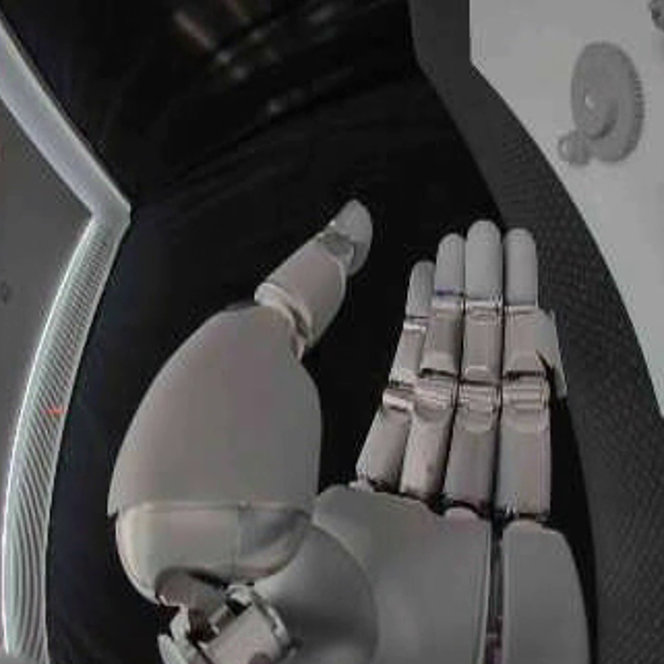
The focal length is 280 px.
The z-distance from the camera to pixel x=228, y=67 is 878mm.
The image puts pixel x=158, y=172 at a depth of 1186mm.
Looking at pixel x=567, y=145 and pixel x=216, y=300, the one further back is pixel x=216, y=300.
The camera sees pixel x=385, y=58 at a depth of 852mm.
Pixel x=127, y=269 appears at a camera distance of 1167mm.
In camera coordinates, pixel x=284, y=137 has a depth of 1045mm.
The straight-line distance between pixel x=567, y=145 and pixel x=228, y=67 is 1201mm.
